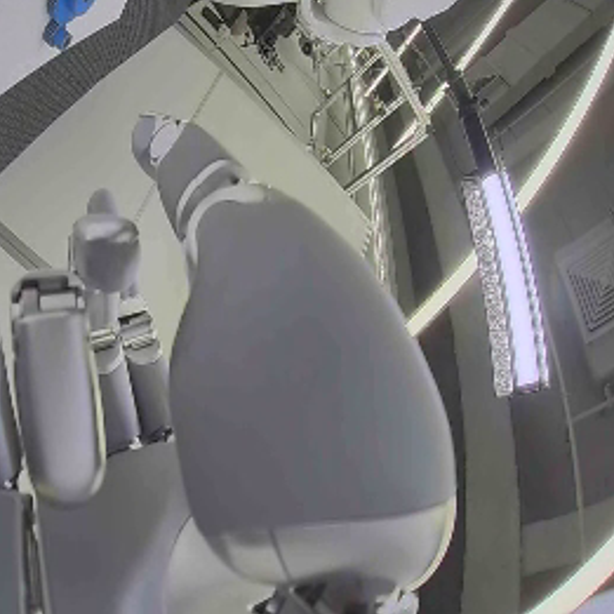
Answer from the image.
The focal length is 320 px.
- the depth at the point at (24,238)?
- 26.8 in or so.
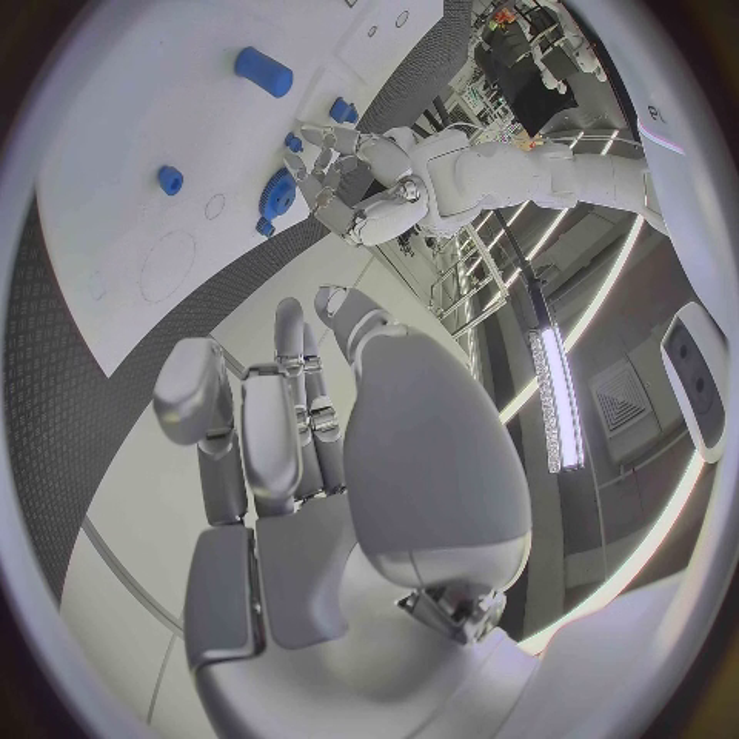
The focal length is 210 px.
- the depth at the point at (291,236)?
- 15.6 in or so.
